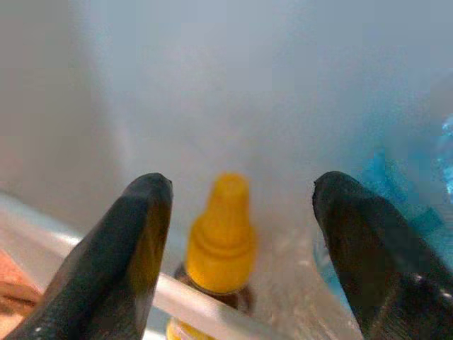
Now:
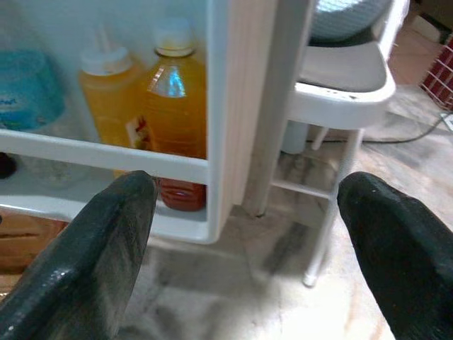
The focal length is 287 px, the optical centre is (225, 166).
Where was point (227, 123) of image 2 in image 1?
out of view
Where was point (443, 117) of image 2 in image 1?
out of view
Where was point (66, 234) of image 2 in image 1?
on the gripper
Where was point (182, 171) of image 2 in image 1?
out of view
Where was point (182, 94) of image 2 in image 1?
out of view
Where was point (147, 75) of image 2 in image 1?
out of view
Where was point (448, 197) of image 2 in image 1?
out of view
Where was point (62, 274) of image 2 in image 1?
on the gripper
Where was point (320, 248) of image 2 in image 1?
out of view
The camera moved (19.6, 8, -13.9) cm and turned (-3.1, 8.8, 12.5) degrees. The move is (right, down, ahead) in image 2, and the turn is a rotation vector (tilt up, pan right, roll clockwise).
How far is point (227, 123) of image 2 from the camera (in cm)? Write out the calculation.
Match in image 1: out of view, so can't triangulate
Depth by eye ≈ 20.6 cm
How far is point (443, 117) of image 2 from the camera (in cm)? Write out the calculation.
Match in image 1: out of view, so can't triangulate
Depth by eye ≈ 101.9 cm
